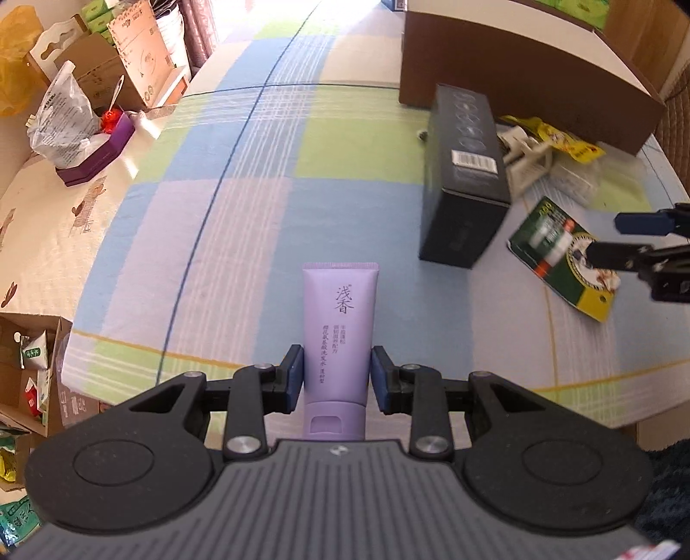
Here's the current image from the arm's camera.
| estimated depth of pixel (307, 214) | 261 millimeters |
| d(pixel (212, 259), pixel (546, 380)) | 273 millimeters |
| less depth (pixel (164, 359) vs pixel (515, 213)) | pixel (164, 359) |
| distance camera to pixel (83, 388) | 196 millimeters |
| viewer distance to pixel (134, 236) | 263 millimeters |
| range offset pixel (212, 259) behind pixel (546, 380) | 59 millimeters |
| distance from pixel (307, 214) to pixel (83, 388) | 249 millimeters |
